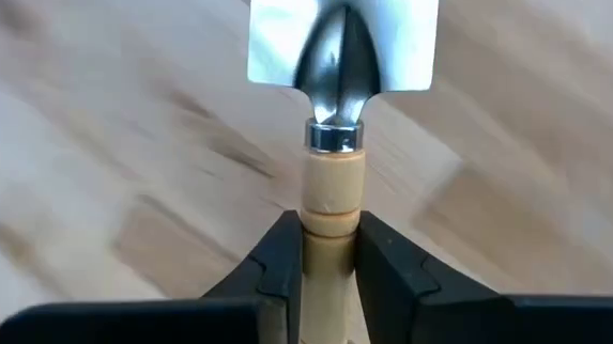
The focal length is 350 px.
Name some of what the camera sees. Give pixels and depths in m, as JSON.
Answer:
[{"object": "trowel", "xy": [340, 36], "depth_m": 0.081}]

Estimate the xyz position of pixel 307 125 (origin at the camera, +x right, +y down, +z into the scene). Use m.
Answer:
(0.000, -0.012, 0.089)

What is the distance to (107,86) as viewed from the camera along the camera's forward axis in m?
0.14

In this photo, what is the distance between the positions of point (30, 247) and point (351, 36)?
0.587 feet

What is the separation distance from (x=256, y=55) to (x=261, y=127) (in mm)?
48

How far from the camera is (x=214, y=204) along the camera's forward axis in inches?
5.59

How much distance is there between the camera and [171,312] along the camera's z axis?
3.5 cm

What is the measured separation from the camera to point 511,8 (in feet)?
0.36

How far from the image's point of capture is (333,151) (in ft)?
0.28

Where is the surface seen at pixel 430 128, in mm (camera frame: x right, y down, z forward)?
(43, -15, 122)

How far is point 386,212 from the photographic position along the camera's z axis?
5.13 inches

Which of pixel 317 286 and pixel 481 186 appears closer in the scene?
pixel 317 286

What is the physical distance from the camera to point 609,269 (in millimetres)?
121

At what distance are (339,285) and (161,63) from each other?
0.11 m

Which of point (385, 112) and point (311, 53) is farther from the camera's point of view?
point (385, 112)

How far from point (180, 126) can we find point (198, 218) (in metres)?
0.04

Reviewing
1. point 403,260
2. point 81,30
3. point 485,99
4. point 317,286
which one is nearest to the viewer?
point 403,260

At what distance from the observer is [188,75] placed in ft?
0.44
